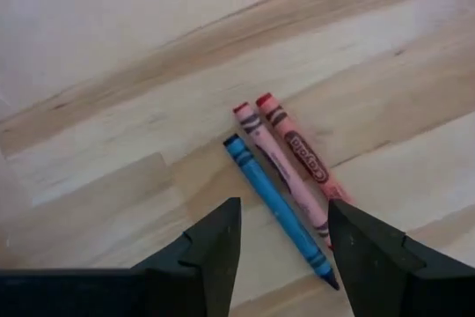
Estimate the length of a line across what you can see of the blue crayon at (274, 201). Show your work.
Physical size ≈ 9.3 cm
Opposite edges: (229, 137), (337, 289)
Apparent size = √((337 - 229)² + (289 - 137)²) = 186 px
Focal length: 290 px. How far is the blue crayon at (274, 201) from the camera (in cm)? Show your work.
Distance = focal length × physical size / apparent size = 290 × 9.3 / 186 = 14.5 cm
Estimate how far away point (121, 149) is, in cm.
13.4
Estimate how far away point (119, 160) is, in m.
0.134
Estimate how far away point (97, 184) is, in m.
0.135
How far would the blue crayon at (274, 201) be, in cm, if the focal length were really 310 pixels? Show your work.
Distance = focal length × physical size / apparent size = 310 × 9.3 / 186 = 15.5 cm
